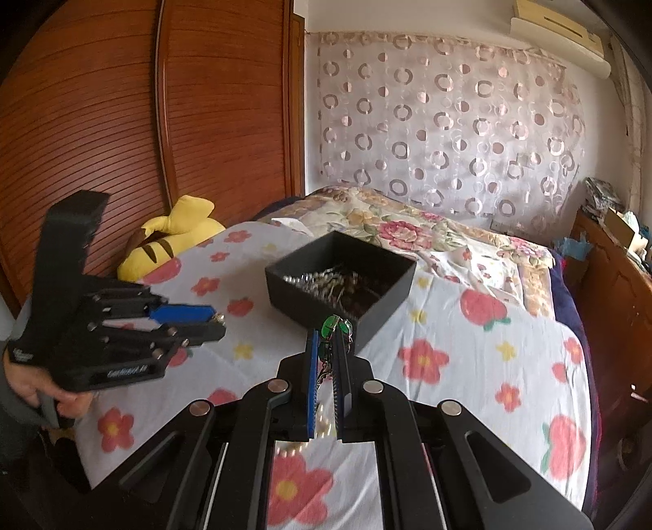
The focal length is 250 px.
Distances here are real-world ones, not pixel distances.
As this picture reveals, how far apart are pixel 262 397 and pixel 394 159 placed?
2111mm

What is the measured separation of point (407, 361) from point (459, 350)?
0.217ft

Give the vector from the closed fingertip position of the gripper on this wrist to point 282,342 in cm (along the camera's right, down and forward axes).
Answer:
(-4.7, 3.6, 13.1)

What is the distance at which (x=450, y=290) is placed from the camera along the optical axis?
12.95 inches

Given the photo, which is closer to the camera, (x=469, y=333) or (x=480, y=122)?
(x=469, y=333)

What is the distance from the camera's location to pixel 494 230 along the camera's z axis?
5.544ft

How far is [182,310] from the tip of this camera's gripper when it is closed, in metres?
0.133

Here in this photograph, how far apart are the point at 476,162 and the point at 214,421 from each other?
6.803 ft

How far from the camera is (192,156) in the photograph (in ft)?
2.538

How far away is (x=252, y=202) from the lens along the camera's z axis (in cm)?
115.0

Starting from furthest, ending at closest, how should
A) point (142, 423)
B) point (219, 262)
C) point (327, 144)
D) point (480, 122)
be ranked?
point (327, 144), point (480, 122), point (219, 262), point (142, 423)

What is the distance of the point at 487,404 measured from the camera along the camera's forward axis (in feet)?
0.605

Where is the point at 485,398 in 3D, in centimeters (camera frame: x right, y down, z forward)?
(15.9, 12.3, 19.0)

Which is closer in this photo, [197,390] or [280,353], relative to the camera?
[197,390]

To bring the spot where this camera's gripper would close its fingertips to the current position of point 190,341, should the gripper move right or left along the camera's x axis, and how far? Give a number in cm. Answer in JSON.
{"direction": "left", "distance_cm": 10.1}

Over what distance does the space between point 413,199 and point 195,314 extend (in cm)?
205.7

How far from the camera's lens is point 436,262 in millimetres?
836

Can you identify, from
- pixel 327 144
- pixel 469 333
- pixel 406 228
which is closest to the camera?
pixel 469 333

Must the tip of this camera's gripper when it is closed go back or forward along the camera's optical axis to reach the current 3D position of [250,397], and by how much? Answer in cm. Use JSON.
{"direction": "back", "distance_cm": 5.8}

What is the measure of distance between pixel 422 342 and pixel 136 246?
72.1 cm

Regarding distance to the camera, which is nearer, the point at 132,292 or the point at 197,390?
the point at 132,292

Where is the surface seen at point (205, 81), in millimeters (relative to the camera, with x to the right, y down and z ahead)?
(-455, -735, 658)

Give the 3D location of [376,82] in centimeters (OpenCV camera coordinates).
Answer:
(40.8, -153.4, 153.7)

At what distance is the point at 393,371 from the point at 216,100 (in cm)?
106.5

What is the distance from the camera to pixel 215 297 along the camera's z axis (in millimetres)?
319

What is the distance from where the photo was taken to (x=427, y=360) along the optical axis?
9.32 inches

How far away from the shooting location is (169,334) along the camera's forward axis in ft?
0.476
